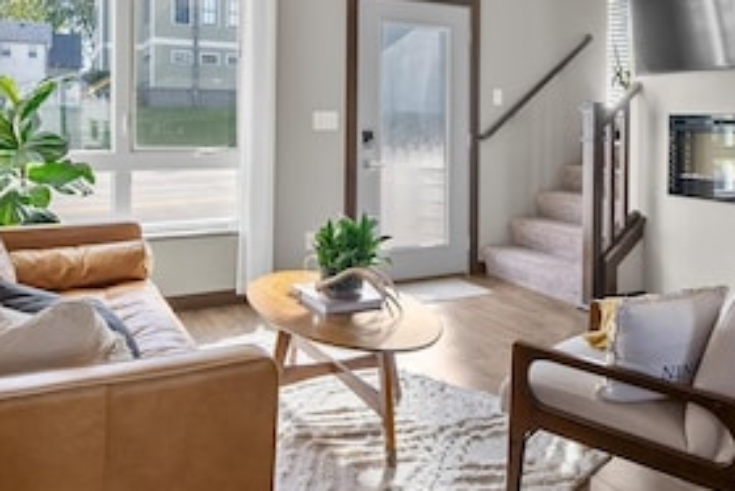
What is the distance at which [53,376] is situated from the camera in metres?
1.62

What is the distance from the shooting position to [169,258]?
4882 mm

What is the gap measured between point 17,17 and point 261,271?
6.62ft

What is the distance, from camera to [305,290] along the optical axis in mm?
3100

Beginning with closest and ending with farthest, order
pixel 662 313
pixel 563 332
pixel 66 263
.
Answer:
pixel 662 313 → pixel 66 263 → pixel 563 332

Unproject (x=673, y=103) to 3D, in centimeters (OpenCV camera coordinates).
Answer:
(189, -87, 433)

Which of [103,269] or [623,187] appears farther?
[623,187]

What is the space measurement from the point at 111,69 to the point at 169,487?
3.50 m

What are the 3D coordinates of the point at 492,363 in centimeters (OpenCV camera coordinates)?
(64, 57, 377)

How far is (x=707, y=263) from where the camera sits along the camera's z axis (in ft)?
13.9

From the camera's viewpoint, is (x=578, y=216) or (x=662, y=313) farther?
(x=578, y=216)

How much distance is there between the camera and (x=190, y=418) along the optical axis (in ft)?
5.46

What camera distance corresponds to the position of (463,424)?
305 cm

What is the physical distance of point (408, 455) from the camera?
2805 mm

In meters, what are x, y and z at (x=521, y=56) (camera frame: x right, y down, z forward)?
(1.24, -1.52, 5.75)

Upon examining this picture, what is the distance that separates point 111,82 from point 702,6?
3475 millimetres

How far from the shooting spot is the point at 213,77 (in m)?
4.83

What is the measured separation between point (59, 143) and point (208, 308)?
1.44 meters

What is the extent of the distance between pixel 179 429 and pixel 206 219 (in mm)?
3457

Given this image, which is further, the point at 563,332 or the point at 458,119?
the point at 458,119

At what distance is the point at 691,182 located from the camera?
429 cm

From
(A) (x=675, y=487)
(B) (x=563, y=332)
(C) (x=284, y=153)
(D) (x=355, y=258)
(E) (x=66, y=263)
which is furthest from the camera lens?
(C) (x=284, y=153)

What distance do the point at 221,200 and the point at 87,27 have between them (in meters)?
1.30
